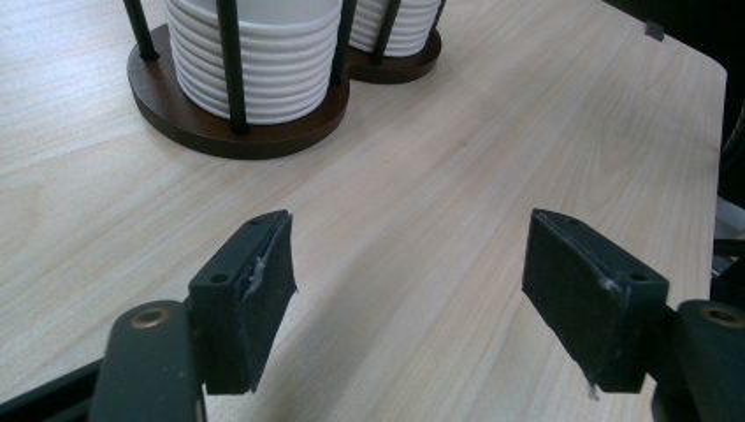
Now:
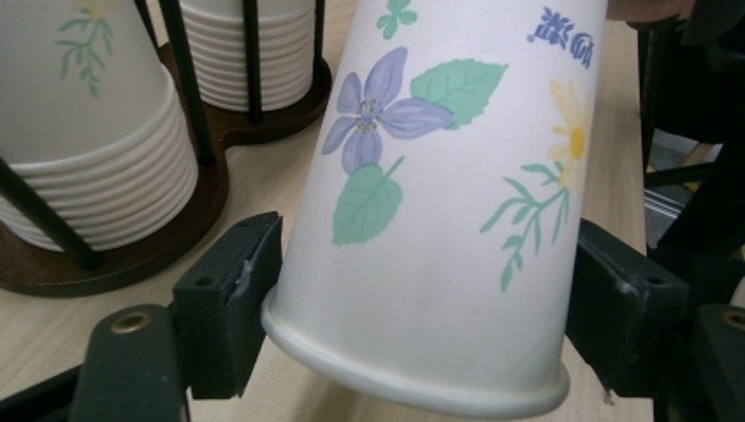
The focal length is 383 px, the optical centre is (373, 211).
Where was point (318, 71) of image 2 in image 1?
[431, 38]
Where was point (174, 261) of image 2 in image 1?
[297, 151]
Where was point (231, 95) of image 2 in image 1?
[363, 35]
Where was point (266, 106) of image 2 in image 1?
[388, 51]
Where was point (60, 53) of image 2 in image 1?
out of view
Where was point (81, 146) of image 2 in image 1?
[281, 19]
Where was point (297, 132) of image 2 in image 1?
[405, 82]
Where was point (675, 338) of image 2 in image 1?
on the gripper
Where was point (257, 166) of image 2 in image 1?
[369, 99]
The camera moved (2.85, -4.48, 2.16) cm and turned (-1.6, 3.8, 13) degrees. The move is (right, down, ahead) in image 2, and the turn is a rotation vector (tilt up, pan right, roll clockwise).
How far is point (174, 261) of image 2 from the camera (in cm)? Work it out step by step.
In image 1: (297, 151)
Lens distortion: small
With the camera's turn undone = (297, 151) rotated by (1.6, -3.8, -13) degrees = (257, 161)
Disparity in y = 161 - 261 = -100 px
Pixels from centre = 161 - 211 = -50 px
Depth = (focal length × move down - pixels from centre × move ahead) / disparity = (383 × (-4.48) - (-50) × 2.16) / (-100) = (-1715.84 - (-108)) / (-100) = -1607.84 / (-100) = 16.1 cm
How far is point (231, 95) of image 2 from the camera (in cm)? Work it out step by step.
In image 1: (363, 35)
Lens distortion: small
With the camera's turn undone = (363, 35) rotated by (1.6, -3.8, -13) degrees = (296, 30)
Disparity in x = 296 - 231 = 65 px
Pixels from centre = 296 - 373 = -77 px
Depth = (focal length × move right - pixels from centre × move ahead) / disparity = (383 × 2.85 - (-77) × 2.16) / 65 = (1091.55 - (-166.32)) / 65 = 1257.87 / 65 = 19.4 cm
